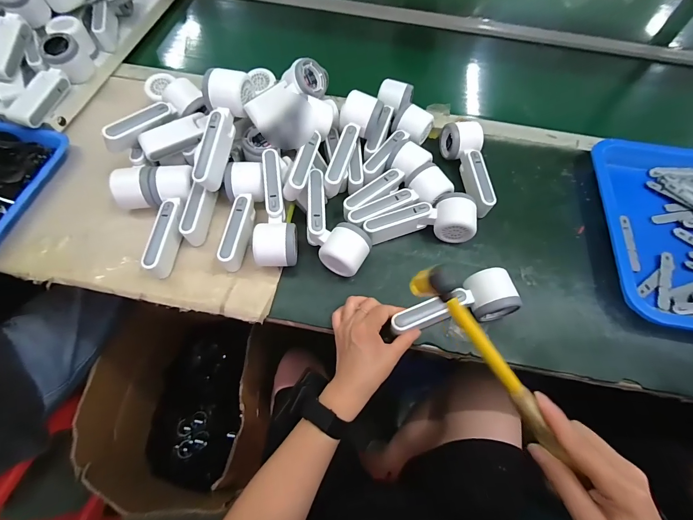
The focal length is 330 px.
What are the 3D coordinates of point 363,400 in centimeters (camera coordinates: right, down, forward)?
(1.8, 15.5, 36.2)

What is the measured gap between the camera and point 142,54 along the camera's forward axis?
729 millimetres

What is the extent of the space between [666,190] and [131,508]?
105.6cm

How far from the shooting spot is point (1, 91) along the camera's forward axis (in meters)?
0.54

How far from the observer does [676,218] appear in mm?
519

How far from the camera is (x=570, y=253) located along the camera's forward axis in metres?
0.50

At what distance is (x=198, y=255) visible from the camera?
46.9 centimetres

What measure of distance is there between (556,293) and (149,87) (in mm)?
718

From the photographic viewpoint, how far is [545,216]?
52.8cm

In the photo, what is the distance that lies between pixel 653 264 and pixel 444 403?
41.0 cm

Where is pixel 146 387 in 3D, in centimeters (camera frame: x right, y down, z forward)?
(-52.8, 33.7, 86.6)

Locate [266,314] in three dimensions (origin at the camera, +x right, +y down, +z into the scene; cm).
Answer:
(-10.7, 7.2, 43.7)

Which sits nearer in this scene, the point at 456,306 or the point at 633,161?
the point at 456,306

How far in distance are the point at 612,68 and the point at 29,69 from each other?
1.46m

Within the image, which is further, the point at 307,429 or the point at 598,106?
the point at 598,106

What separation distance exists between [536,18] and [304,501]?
152.9 centimetres

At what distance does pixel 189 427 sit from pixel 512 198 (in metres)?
0.92

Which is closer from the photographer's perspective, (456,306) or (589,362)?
(456,306)

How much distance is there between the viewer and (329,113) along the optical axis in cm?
49.4

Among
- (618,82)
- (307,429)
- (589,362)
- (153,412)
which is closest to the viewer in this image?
(307,429)

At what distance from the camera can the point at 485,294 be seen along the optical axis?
405 mm

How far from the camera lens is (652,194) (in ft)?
1.79

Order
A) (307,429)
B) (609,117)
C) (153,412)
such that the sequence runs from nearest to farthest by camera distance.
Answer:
(307,429) → (153,412) → (609,117)
